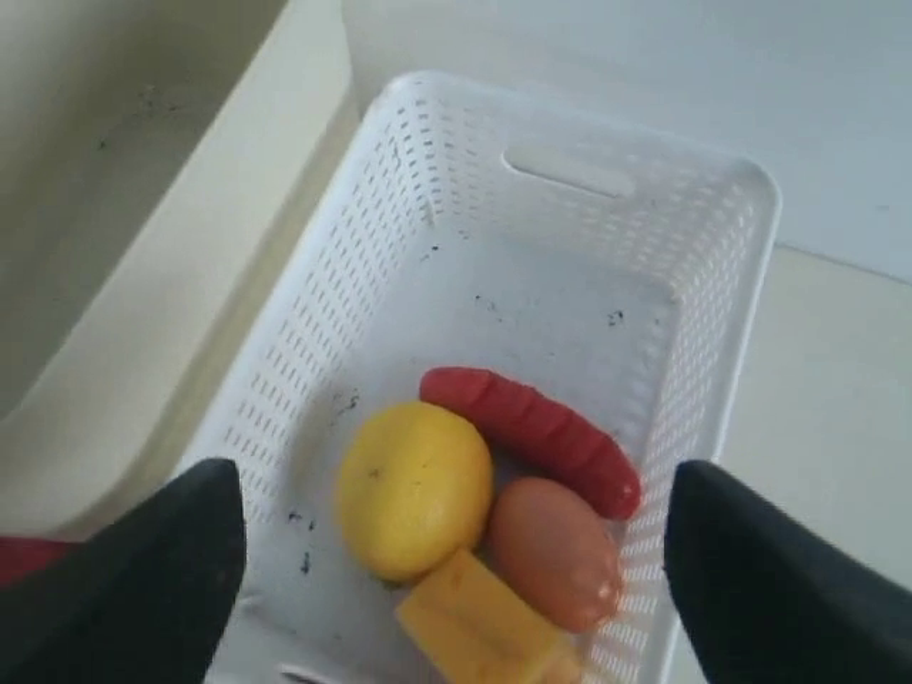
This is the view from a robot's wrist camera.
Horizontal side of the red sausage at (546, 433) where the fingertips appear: left
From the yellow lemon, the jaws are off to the right as seen in the photo.
